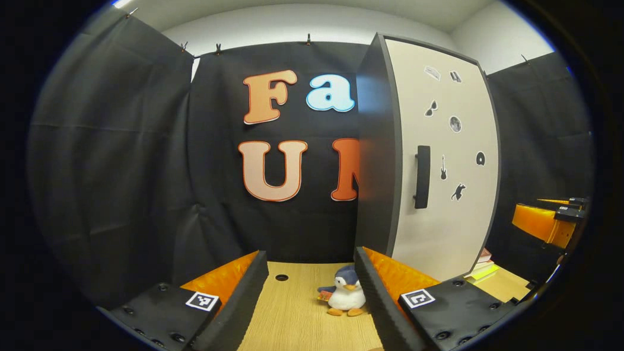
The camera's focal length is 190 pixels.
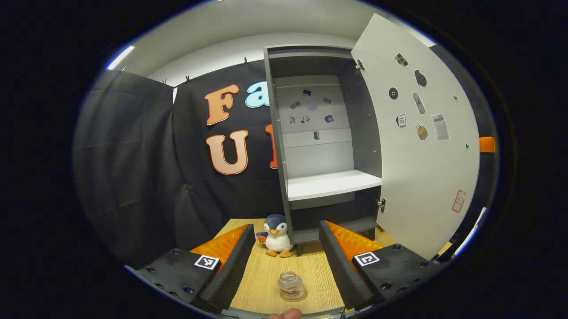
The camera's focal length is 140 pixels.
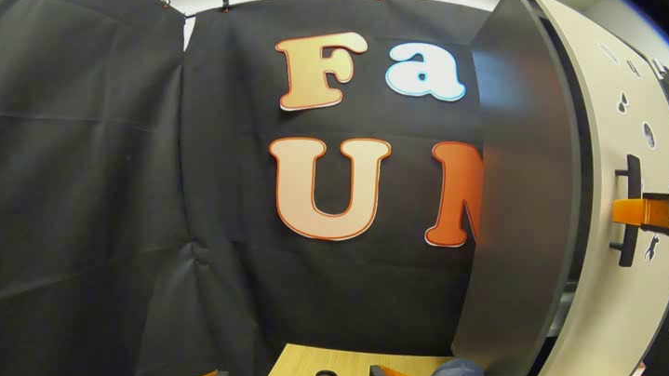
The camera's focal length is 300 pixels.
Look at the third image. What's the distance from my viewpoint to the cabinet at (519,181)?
~0.437 m
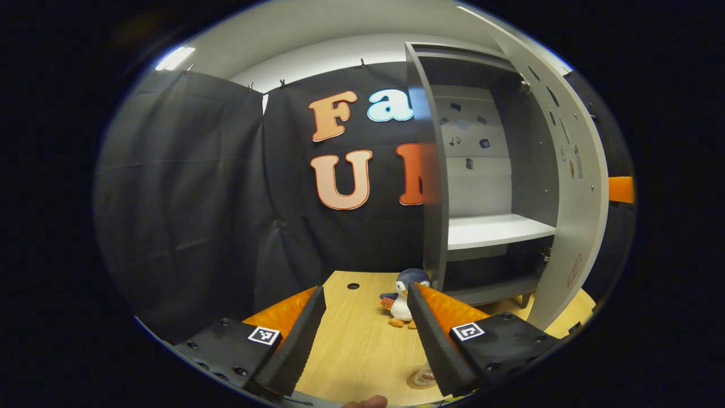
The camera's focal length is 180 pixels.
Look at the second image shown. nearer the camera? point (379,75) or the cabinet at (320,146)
point (379,75)
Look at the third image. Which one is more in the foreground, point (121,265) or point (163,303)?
point (121,265)
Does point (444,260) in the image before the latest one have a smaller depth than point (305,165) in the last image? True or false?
true
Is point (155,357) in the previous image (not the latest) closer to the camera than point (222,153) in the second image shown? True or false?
true
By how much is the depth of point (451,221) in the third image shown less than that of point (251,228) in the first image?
0.144 m
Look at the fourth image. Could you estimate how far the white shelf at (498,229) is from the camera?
~0.396 m
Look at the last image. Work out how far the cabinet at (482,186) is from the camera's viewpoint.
~0.572 m
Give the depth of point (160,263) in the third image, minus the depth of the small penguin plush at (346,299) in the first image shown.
0.230 m
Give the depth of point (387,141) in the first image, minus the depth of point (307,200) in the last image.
-0.547 m
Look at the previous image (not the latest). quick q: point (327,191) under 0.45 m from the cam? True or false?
false
